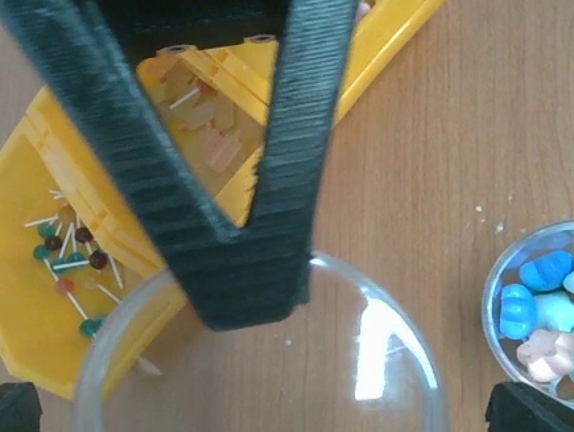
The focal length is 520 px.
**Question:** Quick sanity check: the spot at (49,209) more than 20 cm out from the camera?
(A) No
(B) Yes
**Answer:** (B)

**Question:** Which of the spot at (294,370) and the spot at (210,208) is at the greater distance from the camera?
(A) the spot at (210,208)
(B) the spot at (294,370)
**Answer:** (B)

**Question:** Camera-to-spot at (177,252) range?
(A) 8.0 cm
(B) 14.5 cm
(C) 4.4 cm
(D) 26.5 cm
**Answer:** (A)

